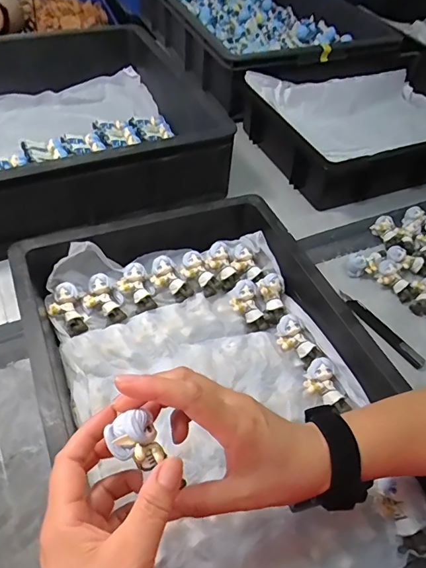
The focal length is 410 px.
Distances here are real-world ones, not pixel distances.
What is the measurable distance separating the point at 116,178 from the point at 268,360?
0.326 m

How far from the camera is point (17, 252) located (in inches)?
17.69

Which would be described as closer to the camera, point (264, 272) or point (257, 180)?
point (264, 272)

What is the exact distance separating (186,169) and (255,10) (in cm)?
58.4

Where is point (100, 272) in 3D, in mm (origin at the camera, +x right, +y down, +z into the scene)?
(-135, -12, 507)

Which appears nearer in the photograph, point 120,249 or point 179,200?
point 120,249

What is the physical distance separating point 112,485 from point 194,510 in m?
0.059

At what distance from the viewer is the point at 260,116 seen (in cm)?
73.9

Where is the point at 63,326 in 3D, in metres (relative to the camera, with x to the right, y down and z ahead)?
(-0.167, 0.049, 0.465)

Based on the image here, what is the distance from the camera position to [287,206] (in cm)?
68.9

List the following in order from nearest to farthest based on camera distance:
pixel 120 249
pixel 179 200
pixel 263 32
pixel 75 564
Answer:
pixel 75 564 < pixel 120 249 < pixel 179 200 < pixel 263 32

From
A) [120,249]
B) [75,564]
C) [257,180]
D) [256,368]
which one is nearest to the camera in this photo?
[75,564]

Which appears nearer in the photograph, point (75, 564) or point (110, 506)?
point (75, 564)

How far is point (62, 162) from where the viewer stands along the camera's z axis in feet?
1.761

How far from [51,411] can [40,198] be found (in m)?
0.307

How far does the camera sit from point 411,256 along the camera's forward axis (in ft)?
1.890

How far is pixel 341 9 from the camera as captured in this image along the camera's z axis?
0.883 m

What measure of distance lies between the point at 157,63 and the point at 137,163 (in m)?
0.261

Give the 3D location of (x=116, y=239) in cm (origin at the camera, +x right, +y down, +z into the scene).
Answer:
(-11.7, -5.2, 51.7)

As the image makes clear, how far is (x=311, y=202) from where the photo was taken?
0.677m

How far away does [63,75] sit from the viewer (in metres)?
0.795

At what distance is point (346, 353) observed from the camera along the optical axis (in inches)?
16.95

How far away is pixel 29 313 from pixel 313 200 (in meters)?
0.463
